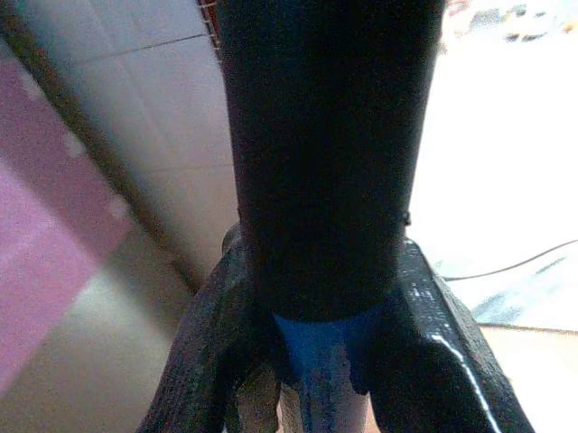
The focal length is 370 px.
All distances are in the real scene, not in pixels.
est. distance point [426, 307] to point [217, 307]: 1.4 in.
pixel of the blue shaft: [317, 360]
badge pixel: Not in this picture.
